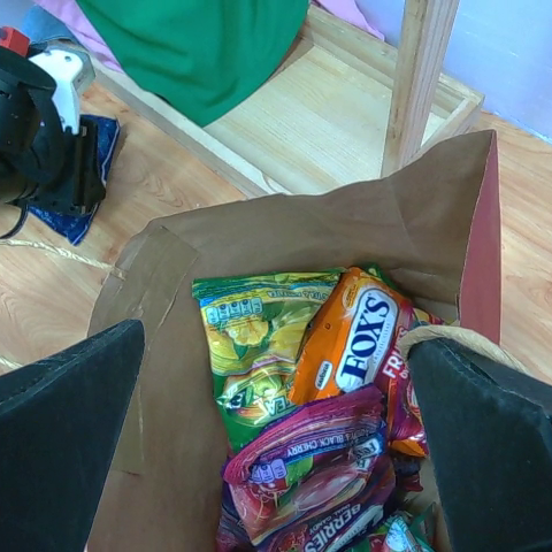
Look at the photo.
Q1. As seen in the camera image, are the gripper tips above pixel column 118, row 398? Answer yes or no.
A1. Yes.

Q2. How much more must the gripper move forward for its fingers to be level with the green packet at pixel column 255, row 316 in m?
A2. 0.107 m more.

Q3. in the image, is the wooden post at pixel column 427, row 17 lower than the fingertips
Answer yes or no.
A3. No.

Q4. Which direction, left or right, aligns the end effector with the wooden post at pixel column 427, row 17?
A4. Confirmed: right.

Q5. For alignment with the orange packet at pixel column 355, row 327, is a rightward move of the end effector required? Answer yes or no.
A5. yes

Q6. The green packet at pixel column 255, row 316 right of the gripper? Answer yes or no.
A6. no

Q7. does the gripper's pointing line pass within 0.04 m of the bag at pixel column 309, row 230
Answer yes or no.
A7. no

